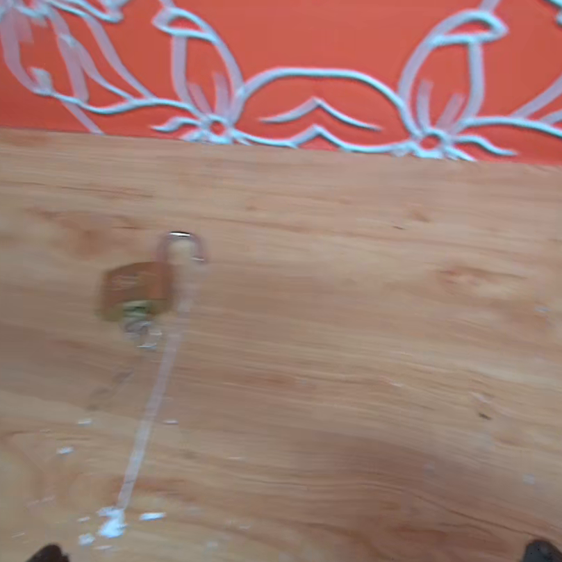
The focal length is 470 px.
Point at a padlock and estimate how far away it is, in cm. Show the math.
Location: (138, 285)
Edge pixels: (102, 294), (172, 287)
Size in pixels = sqrt((172 - 102)^2 + (294 - 287)^2) = 70 px
Actual size: about 5.1 cm
Distance = focal length * actual size / size in pixels = 470 * 5.1 / 70 = 34.2 cm
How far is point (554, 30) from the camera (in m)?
0.385
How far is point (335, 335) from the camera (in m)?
0.320
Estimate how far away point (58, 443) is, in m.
0.281
